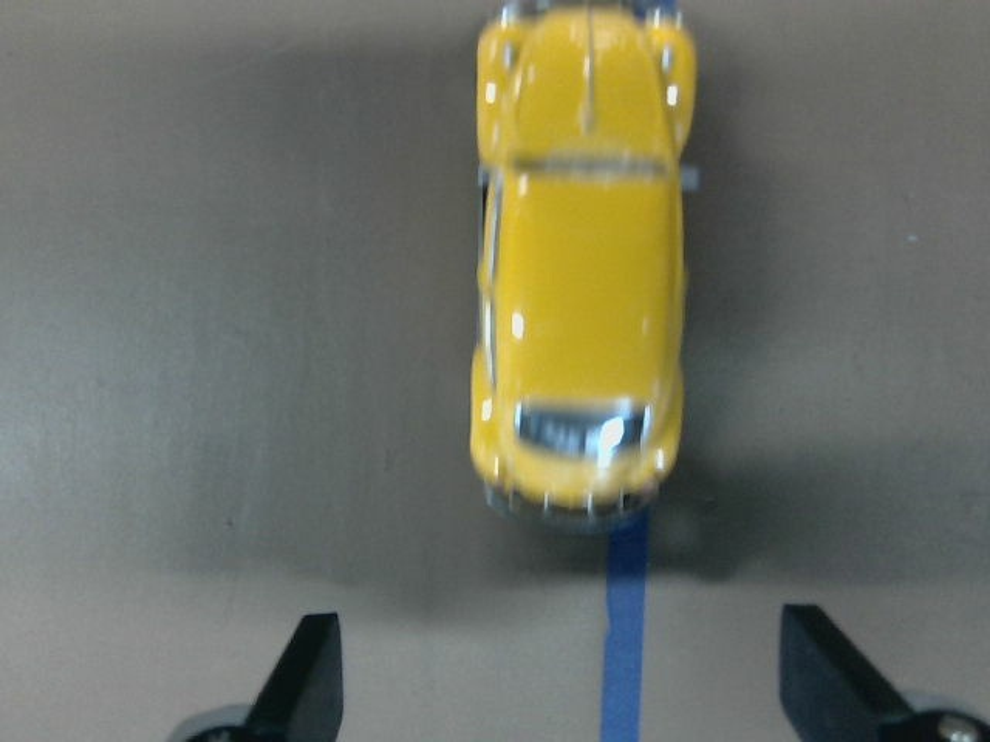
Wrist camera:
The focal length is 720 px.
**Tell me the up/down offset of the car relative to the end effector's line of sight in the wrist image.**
Seen from the wrist camera, the car sits off the gripper axis vertically, at 75 millimeters up.

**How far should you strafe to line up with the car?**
The left-right offset of the car with respect to the end effector is 5 millimeters to the right.

